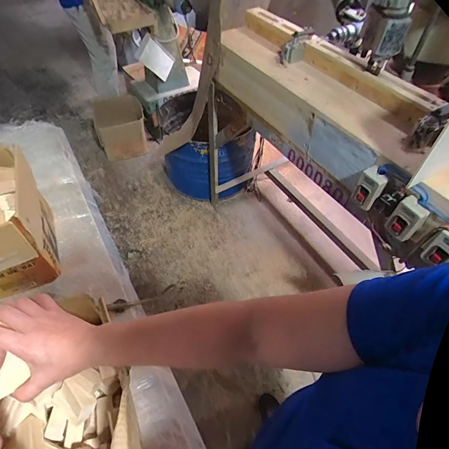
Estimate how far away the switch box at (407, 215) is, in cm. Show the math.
Edges: (390, 234), (421, 205)
True span ≈ 9.6 cm
Span in the image = √((421 - 390)² + (234 - 205)²) = 42 px
Focal length ≈ 310 px
Distance = focal length × true span / span in the image = 310 × 9.6 / 42 = 70.9 cm
